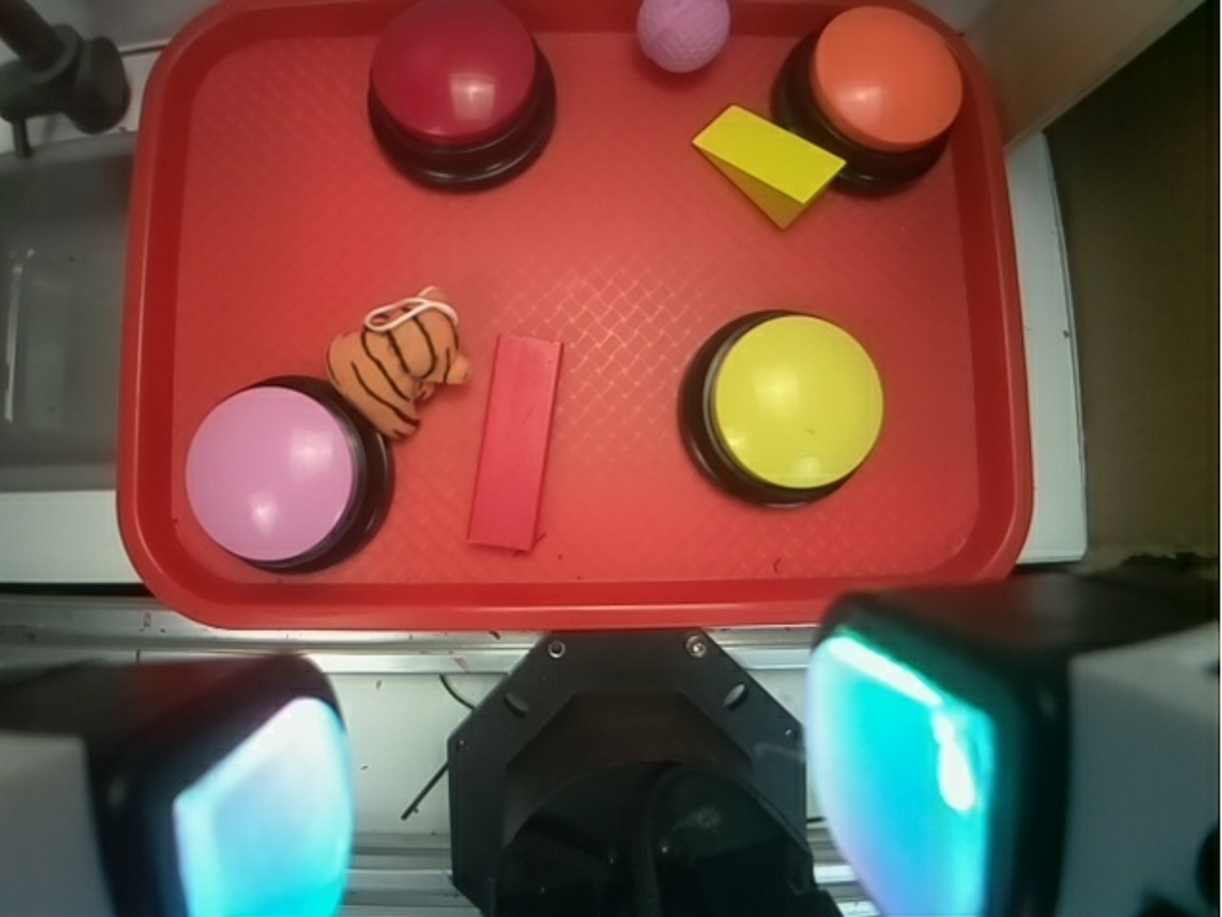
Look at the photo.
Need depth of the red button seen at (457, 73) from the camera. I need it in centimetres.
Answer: Looks like 27.0 cm.
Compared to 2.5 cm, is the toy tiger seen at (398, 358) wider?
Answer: Yes
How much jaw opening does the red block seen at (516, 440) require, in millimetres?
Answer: 28 mm
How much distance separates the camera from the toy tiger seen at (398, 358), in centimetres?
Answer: The toy tiger seen at (398, 358) sits about 27.4 cm away.
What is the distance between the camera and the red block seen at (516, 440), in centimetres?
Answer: Somewhere near 28.3 cm.
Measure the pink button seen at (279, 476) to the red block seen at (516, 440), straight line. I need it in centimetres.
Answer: Somewhere around 10.1 cm.
